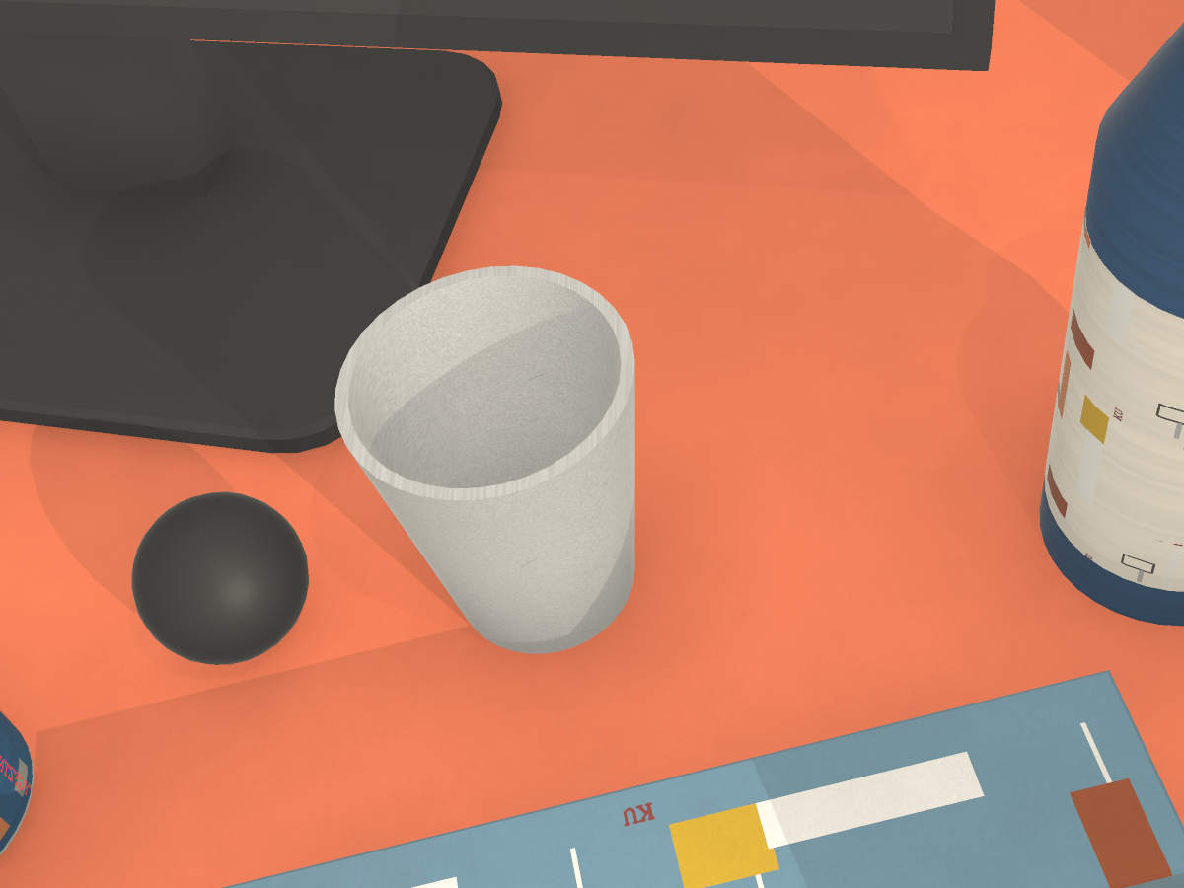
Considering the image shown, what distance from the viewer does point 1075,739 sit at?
29.5 cm

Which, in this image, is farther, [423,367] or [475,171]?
[475,171]

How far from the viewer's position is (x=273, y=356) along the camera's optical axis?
433 mm

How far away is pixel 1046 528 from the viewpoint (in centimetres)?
36.4

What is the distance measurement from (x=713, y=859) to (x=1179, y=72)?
168 millimetres

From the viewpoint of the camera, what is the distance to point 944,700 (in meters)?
0.35

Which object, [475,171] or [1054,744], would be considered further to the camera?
[475,171]

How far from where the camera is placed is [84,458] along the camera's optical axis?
43.3cm

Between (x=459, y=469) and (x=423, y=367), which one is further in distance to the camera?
(x=459, y=469)

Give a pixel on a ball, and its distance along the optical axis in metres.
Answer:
(220,578), 0.351 metres

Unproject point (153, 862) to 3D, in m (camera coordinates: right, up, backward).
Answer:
(-0.103, -0.098, -0.351)

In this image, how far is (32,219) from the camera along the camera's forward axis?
487 millimetres

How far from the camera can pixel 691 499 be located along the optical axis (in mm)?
392

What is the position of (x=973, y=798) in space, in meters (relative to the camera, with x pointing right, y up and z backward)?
(0.074, -0.069, -0.291)

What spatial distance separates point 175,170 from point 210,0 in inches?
3.40

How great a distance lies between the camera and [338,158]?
1.585 feet

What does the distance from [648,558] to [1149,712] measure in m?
0.12

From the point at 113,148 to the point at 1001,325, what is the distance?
0.913 ft
